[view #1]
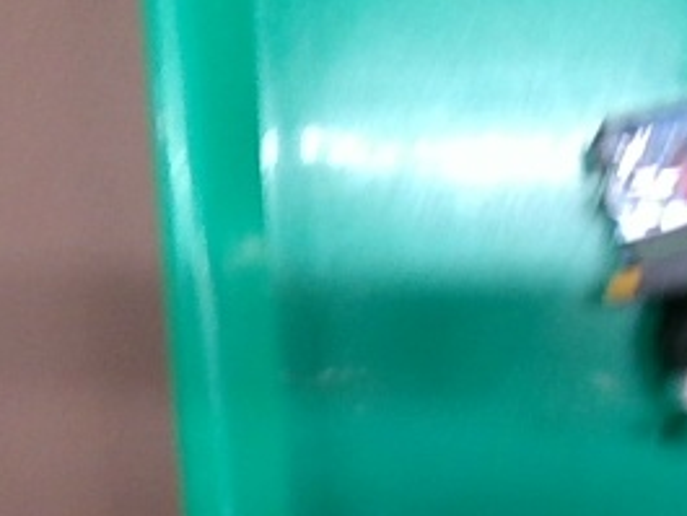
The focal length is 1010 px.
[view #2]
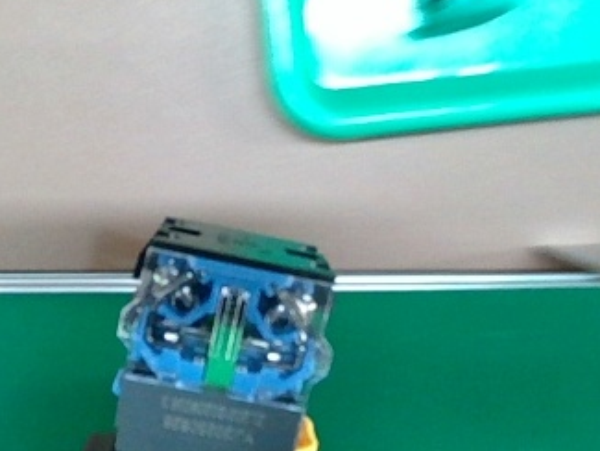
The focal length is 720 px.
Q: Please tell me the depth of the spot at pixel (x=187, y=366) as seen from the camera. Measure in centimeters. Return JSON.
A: {"estimate_cm": 12.4}
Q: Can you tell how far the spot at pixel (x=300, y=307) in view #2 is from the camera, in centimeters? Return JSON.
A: {"estimate_cm": 12.7}
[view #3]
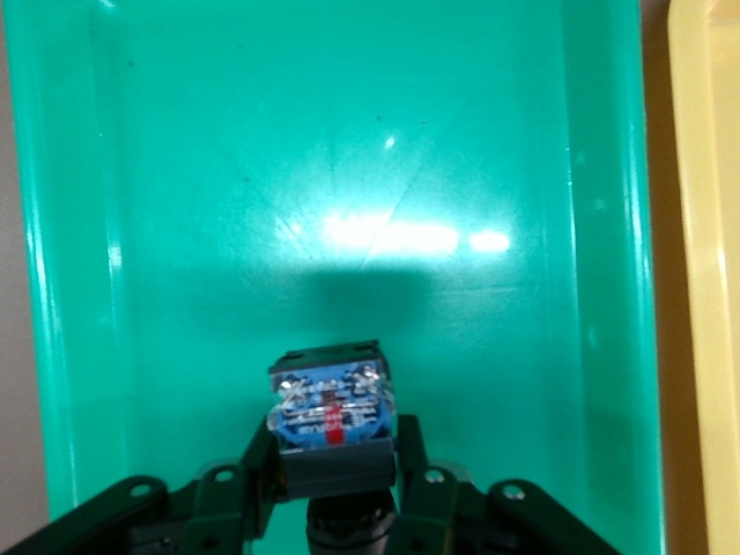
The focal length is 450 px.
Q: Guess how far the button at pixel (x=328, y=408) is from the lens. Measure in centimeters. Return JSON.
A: {"estimate_cm": 13.4}
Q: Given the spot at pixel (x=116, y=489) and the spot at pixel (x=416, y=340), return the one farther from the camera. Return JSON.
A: {"estimate": "spot at pixel (x=416, y=340)"}
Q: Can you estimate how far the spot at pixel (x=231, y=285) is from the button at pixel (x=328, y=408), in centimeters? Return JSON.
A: {"estimate_cm": 9.4}
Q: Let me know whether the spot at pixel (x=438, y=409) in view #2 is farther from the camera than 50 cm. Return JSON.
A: {"estimate": false}
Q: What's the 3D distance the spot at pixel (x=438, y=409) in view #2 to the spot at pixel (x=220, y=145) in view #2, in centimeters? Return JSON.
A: {"estimate_cm": 14.4}
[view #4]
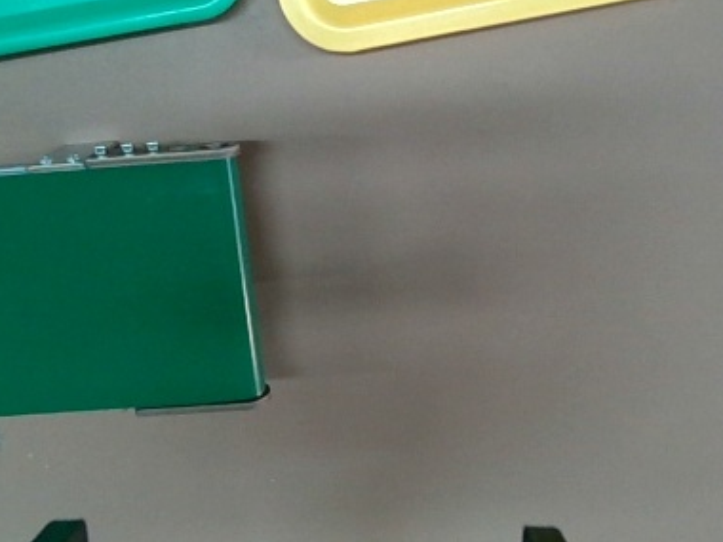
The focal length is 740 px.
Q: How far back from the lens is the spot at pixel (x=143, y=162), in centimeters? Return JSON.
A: {"estimate_cm": 40.0}
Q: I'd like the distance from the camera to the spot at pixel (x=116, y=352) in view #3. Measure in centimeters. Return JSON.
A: {"estimate_cm": 20.5}
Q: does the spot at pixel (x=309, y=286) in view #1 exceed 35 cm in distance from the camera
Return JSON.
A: {"estimate": false}
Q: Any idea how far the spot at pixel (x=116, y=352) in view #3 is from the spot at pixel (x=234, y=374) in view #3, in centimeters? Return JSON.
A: {"estimate_cm": 5.6}
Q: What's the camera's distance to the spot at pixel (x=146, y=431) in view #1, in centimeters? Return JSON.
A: {"estimate_cm": 26.6}
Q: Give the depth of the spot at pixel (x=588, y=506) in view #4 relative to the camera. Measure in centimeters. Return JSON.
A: {"estimate_cm": 57.0}
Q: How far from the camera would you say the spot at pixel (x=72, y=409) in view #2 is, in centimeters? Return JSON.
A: {"estimate_cm": 25.7}
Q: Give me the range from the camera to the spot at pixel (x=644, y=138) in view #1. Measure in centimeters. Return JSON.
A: {"estimate_cm": 22.7}
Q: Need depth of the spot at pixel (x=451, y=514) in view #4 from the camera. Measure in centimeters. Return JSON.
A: {"estimate_cm": 57.1}
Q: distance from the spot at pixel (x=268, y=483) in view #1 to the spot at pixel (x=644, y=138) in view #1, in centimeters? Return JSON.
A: {"estimate_cm": 12.4}
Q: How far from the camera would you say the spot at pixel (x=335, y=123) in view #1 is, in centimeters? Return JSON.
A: {"estimate_cm": 25.6}
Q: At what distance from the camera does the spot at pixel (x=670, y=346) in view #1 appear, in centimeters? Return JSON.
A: {"estimate_cm": 23.1}
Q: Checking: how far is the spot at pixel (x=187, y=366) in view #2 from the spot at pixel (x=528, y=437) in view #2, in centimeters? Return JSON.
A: {"estimate_cm": 18.9}
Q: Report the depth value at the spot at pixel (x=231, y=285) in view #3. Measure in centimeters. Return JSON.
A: {"estimate_cm": 20.4}
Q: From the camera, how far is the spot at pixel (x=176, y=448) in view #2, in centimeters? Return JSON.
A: {"estimate_cm": 12.6}
